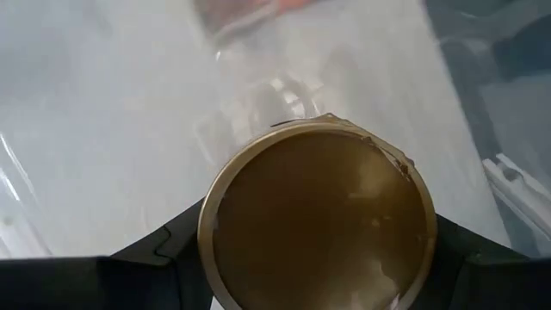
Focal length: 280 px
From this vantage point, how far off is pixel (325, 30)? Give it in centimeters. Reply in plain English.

Its depth is about 22.4 cm.

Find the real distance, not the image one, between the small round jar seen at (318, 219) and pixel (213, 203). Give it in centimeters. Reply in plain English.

About 2.9 cm, straight-line.

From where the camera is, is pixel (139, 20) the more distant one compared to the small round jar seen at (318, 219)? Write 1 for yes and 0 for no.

1

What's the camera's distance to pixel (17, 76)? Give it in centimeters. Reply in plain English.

22.2 cm from the camera.

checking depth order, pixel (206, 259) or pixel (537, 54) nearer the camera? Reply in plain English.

Pixel (206, 259) is closer to the camera.

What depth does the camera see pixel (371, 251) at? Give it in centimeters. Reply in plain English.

7.6 cm from the camera.

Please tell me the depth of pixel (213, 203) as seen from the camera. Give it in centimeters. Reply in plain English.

About 7.1 cm.

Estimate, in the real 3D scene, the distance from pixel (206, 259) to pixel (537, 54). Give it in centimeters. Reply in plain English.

That's roughly 30.4 cm.

